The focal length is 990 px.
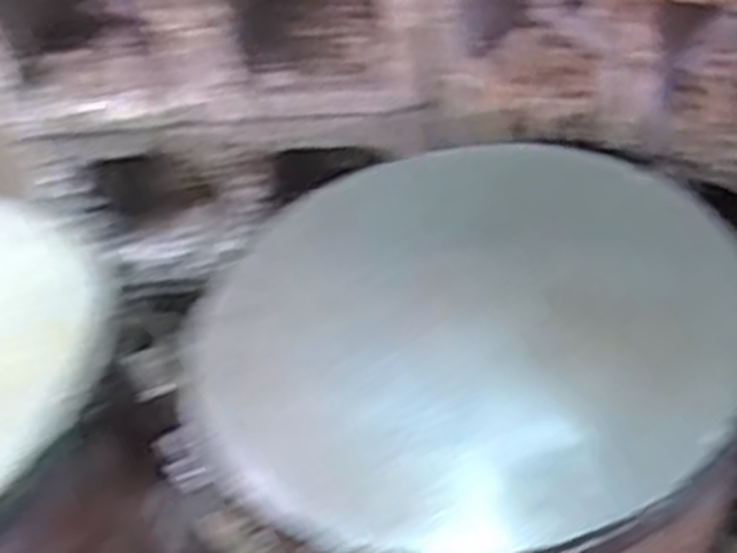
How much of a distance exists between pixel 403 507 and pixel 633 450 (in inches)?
5.51

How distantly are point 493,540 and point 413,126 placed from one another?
537 millimetres

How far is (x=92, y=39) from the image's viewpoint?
1054 millimetres

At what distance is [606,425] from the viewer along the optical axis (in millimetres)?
593

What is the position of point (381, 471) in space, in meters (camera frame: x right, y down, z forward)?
(0.011, 0.118, 0.613)

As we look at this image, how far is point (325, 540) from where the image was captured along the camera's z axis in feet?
1.903

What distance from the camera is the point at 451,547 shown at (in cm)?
56.2

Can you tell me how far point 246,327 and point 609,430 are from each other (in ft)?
0.886

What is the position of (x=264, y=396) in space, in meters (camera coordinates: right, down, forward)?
(-0.062, 0.077, 0.671)

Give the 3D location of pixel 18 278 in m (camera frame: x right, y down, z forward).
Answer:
(-0.239, 0.003, 0.797)

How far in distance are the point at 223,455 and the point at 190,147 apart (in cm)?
45.7

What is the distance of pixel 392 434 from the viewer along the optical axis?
635 millimetres

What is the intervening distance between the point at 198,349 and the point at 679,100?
0.461 metres

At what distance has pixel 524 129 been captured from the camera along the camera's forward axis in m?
0.906

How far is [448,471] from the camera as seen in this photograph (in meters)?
0.606

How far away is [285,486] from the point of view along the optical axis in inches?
24.10

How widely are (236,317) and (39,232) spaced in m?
0.184

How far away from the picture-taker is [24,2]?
1051 millimetres

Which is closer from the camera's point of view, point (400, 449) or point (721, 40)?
point (400, 449)
